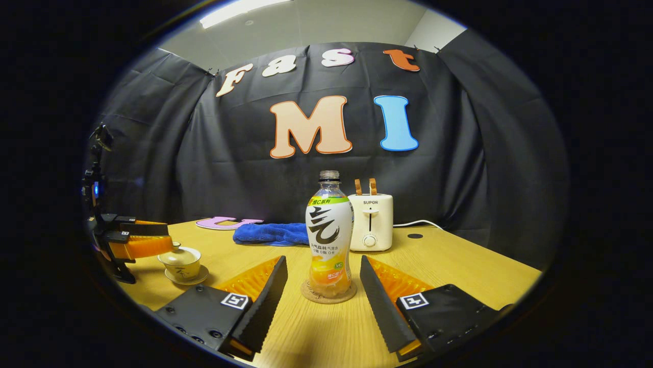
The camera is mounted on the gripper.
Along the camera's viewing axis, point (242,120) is seventy-nine centimetres out.
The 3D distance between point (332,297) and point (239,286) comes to sixteen centimetres.
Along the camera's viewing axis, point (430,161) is fifty-seven centimetres out.
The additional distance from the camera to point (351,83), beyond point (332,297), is forty-eight centimetres.
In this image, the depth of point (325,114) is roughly seventy centimetres.
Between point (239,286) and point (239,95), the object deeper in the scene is point (239,95).
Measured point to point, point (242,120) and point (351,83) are sixty-five centimetres apart.
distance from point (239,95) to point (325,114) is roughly sixty-seven centimetres
